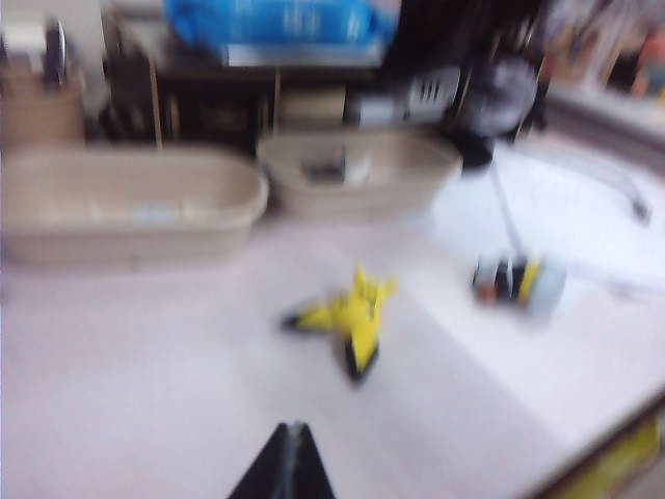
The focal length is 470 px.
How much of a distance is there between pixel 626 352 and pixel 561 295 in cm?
6.3

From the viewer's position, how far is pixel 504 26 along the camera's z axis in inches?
12.63

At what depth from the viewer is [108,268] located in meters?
0.326

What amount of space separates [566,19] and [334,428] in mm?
713

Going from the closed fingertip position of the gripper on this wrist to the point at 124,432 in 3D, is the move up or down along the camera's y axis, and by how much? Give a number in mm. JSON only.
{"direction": "down", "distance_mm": 51}

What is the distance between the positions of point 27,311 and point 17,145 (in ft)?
0.478

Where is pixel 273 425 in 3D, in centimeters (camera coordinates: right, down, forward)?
(-3.5, 9.1, 24.6)

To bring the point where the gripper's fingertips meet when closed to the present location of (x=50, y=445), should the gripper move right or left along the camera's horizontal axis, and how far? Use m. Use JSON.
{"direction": "left", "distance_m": 0.127}

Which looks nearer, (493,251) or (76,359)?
(76,359)

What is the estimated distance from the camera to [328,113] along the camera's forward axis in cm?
50.6

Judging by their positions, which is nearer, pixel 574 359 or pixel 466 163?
pixel 574 359

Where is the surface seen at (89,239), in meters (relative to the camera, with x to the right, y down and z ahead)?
(-0.159, -0.007, 0.300)

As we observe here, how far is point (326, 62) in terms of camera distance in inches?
17.50

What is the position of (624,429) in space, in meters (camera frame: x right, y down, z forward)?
(0.169, 0.107, 0.282)

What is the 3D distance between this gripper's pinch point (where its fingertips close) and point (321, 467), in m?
0.014

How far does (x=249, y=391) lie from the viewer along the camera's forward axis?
0.262 metres

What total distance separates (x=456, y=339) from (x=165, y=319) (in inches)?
7.47

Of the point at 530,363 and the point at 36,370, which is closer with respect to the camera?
the point at 36,370

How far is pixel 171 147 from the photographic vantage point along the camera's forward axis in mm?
404

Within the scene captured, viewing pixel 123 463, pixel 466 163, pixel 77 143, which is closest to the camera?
pixel 123 463

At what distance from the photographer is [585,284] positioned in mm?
394

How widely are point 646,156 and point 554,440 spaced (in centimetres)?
55.4

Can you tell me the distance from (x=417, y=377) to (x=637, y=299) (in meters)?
0.221

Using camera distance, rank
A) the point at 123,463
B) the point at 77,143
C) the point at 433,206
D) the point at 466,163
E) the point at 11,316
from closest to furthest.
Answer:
the point at 123,463, the point at 11,316, the point at 77,143, the point at 433,206, the point at 466,163

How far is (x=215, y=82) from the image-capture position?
394 millimetres

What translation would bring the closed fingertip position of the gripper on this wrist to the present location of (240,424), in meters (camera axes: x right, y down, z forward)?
(-0.043, 0.052, 0.149)

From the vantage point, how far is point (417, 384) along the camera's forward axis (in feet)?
0.924
